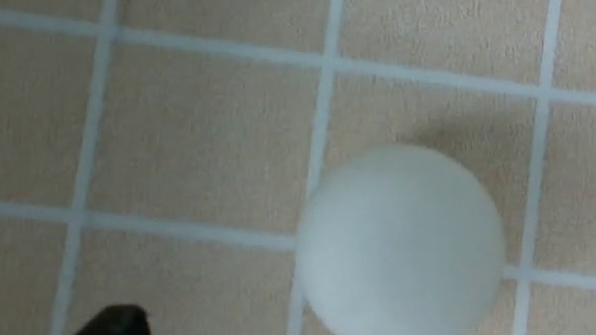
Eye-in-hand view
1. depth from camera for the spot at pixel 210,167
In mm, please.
Close to 197 mm.
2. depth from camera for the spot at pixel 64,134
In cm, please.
I'd say 19.7 cm.
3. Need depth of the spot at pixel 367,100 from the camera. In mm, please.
The spot at pixel 367,100 sits about 199 mm away.
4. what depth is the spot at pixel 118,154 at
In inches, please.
Approximately 7.8 in.
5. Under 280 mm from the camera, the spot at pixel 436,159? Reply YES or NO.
YES
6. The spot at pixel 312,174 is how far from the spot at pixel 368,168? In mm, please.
About 33 mm, straight-line.
